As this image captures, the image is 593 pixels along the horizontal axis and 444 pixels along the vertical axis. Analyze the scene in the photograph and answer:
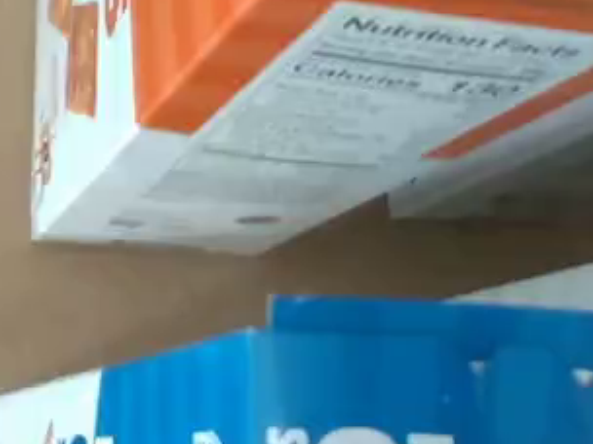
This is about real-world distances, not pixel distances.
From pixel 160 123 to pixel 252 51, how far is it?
45 mm

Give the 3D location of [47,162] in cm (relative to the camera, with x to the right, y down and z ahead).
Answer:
(-6.8, -1.6, 32.0)

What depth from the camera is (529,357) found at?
150mm

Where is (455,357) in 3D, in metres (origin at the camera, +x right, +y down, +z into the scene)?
(0.019, 0.017, 0.147)

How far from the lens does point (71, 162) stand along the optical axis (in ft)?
0.96

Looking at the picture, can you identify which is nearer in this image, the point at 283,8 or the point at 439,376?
the point at 439,376

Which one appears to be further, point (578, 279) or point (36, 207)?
point (36, 207)

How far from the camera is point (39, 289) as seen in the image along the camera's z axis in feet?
1.13

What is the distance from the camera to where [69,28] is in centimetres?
29.5

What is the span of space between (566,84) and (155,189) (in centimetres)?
10.8

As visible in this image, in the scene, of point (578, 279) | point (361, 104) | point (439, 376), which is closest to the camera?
point (439, 376)

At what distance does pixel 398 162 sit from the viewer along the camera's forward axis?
0.25 meters

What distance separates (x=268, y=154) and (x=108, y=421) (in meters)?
0.07

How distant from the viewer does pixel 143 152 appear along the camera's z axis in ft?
0.80

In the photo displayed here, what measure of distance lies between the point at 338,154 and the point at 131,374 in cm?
7.4

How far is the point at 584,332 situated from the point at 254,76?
7.2 cm

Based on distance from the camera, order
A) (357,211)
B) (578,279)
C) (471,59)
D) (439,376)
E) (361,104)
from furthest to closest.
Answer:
(357,211) > (578,279) > (361,104) > (471,59) > (439,376)

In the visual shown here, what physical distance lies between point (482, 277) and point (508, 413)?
0.25 meters

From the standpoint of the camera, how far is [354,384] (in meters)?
0.14

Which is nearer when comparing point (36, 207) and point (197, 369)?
point (197, 369)

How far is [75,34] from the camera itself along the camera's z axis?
286 mm

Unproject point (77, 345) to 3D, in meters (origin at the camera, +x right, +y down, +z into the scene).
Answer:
(-0.065, 0.037, 0.345)

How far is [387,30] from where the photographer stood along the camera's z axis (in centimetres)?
17.6
